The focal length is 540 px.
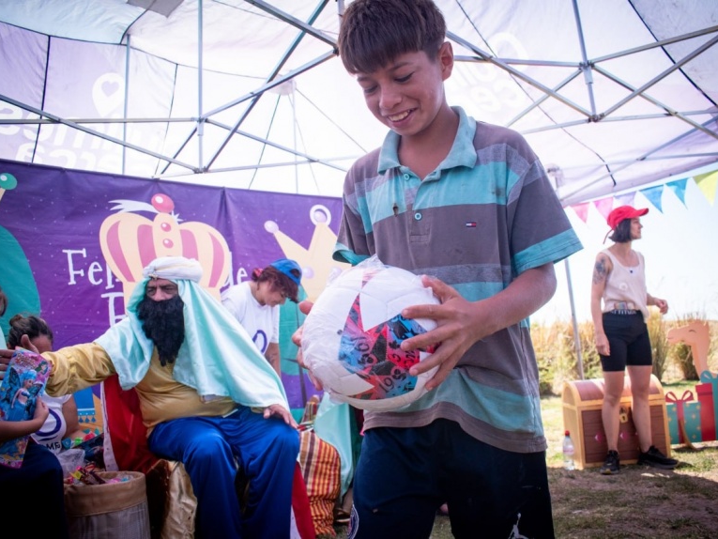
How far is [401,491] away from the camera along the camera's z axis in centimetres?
134

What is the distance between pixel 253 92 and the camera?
5.14m

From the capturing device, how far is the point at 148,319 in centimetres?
372

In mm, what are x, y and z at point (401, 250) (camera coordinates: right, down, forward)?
(115, -52, 1475)

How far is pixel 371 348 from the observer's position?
1220 millimetres

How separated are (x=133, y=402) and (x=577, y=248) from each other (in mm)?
3244

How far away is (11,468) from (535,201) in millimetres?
2855

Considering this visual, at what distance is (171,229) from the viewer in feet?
17.9

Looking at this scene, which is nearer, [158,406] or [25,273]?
[158,406]

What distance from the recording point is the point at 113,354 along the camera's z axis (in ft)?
11.5

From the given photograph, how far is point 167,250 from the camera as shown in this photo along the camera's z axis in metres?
5.41

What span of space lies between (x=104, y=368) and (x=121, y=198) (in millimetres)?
2295

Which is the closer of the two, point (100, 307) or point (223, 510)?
point (223, 510)

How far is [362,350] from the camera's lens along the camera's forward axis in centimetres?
122

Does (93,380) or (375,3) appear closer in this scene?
(375,3)

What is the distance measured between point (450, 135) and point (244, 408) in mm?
2918

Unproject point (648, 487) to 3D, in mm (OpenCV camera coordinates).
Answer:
(2324, 1753, 4309)

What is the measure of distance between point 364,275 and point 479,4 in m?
4.70

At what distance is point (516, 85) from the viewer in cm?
597

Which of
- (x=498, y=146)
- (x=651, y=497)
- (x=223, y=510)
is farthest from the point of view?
(x=651, y=497)

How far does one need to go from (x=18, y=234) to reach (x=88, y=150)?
1.65m

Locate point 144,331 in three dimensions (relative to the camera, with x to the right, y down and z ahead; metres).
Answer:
(-1.45, 0.42, 3.70)

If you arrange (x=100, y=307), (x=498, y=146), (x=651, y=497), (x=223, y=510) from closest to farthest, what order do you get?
1. (x=498, y=146)
2. (x=223, y=510)
3. (x=651, y=497)
4. (x=100, y=307)
